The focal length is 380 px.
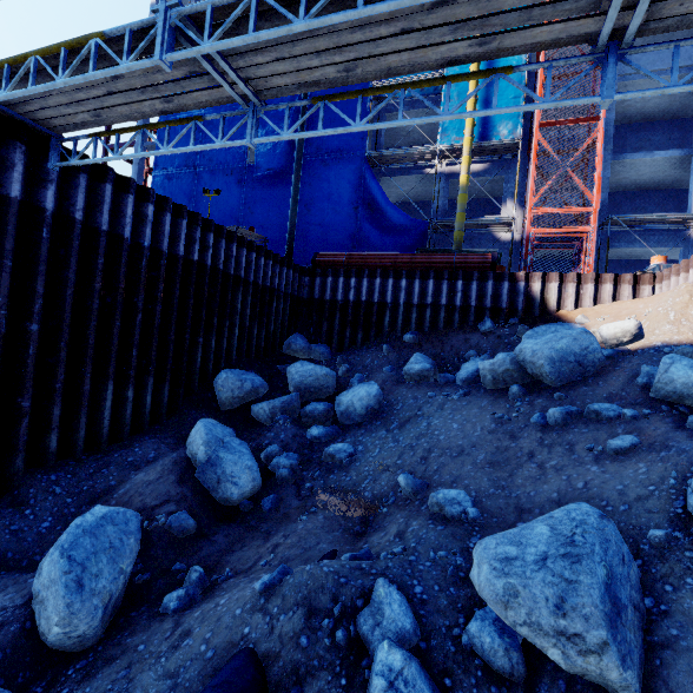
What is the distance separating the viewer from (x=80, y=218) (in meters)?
6.89

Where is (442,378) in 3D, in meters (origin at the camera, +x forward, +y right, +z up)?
(10.83, 2.75, -0.92)

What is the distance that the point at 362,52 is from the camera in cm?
391

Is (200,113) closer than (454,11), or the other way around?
(454,11)

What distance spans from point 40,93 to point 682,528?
30.4 ft

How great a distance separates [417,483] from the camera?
19.5 ft

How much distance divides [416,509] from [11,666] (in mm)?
4882

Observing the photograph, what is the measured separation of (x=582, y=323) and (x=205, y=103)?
1106cm

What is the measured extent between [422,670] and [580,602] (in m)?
1.39

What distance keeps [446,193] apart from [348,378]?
14.6 m

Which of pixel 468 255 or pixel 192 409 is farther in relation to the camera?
pixel 468 255

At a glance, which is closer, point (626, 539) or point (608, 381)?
point (626, 539)

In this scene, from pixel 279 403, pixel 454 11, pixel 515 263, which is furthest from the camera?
pixel 515 263

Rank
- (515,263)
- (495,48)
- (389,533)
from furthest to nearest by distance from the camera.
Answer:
(515,263)
(389,533)
(495,48)

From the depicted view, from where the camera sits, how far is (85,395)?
24.0 feet

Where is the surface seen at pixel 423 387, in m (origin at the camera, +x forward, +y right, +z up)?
(10.31, 2.10, -1.10)

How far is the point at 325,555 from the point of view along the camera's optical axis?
5333mm

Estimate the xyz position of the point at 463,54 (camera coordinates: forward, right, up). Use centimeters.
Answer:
(383, 121, 300)

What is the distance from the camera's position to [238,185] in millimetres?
24087

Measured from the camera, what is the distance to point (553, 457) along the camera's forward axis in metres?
5.75

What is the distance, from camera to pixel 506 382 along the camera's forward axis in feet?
28.4

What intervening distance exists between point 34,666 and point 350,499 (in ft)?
13.9

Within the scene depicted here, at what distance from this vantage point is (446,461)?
21.6ft
